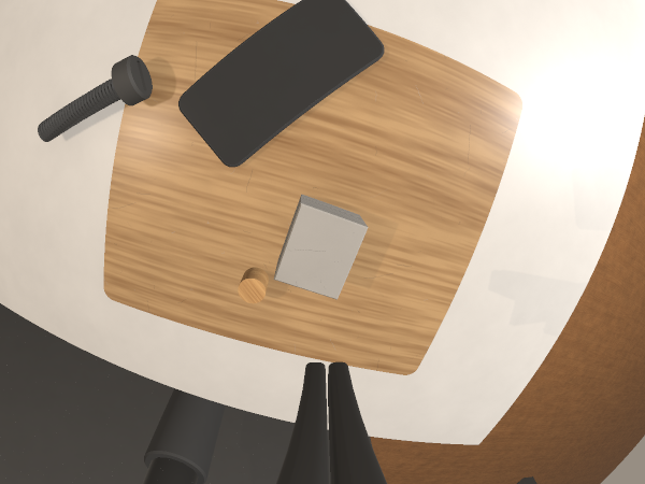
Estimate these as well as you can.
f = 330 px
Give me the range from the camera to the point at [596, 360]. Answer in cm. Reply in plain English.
It's roughly 143.1cm from the lens.

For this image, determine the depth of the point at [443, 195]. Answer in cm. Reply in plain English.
Looks like 25.7cm.

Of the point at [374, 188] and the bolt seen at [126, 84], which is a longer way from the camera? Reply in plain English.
My answer is the point at [374, 188].

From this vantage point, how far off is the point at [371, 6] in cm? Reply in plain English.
21.0cm or so.

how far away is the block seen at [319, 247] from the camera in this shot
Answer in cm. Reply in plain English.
The camera is 22.4cm from the block seen at [319, 247].

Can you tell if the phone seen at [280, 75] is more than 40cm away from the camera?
no

